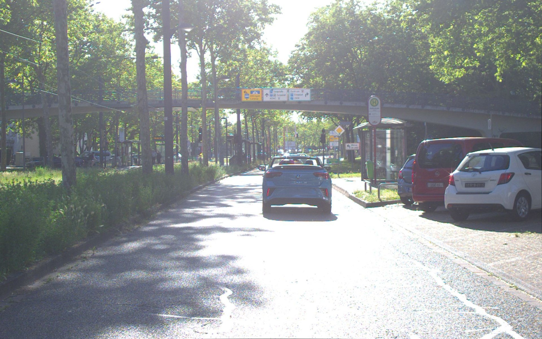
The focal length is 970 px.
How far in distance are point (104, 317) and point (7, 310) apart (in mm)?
1033

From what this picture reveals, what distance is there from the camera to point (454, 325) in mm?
8720

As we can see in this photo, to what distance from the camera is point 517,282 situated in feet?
37.9

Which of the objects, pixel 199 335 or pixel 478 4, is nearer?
pixel 199 335

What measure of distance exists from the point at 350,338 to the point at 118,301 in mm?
2803

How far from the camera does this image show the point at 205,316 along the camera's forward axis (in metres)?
9.22

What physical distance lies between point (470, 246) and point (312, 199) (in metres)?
8.07

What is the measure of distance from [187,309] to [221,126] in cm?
5859

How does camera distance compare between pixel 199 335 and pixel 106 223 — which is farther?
pixel 106 223

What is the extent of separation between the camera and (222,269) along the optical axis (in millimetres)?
12795

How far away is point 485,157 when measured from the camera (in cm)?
2023

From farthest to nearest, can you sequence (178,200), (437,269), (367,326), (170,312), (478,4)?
(478,4), (178,200), (437,269), (170,312), (367,326)

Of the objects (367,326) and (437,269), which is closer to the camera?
(367,326)

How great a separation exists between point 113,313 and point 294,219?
13.5m

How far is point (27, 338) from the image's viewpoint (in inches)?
315

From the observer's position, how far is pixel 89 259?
44.5 feet

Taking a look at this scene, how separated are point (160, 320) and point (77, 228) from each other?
544cm

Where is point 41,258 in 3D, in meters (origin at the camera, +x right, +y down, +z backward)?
(-2.82, 1.13, -11.99)

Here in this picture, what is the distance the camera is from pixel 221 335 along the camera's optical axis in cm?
820

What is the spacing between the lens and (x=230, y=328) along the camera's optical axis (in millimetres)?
8755

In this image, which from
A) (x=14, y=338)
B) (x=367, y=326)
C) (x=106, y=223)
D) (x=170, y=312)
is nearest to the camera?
(x=14, y=338)

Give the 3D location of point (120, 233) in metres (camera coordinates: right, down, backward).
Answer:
(-2.62, 1.18, -17.11)

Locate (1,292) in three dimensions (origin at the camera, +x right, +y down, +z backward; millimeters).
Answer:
(-2653, 1242, -9590)
